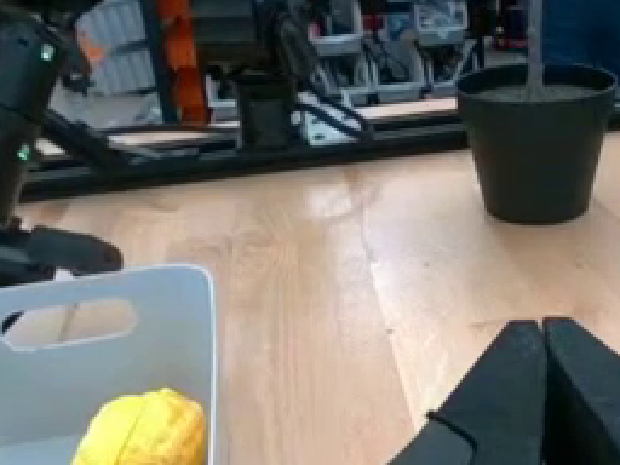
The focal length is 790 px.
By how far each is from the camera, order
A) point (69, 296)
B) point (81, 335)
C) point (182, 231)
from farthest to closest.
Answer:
point (182, 231) → point (81, 335) → point (69, 296)

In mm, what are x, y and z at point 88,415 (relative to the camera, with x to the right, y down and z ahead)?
(-102, 87, 400)

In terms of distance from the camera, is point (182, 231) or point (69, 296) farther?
point (182, 231)

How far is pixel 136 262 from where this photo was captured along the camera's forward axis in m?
0.584

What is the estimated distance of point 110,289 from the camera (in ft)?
1.230

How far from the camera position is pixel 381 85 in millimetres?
2379

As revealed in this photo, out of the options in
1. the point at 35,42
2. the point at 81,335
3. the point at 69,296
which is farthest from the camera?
the point at 81,335

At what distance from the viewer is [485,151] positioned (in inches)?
21.83

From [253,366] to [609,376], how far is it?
14.73 inches

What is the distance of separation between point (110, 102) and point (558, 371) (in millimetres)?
3323

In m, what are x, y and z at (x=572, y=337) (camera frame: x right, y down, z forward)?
(0.032, 0.013, 0.092)

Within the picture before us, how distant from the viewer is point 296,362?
1.454 feet

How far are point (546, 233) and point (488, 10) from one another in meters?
1.928

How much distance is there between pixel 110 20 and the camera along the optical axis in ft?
9.594

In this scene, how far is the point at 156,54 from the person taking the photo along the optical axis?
2.635m

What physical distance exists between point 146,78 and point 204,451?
2.760m

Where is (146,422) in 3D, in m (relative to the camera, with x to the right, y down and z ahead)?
(-0.064, 0.078, 0.340)

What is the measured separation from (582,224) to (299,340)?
237 mm

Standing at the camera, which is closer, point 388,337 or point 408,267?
point 388,337

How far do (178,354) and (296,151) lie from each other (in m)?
0.361

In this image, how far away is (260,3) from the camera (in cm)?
66.9

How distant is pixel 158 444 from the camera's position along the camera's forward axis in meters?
0.333

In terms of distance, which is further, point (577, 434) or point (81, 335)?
point (81, 335)
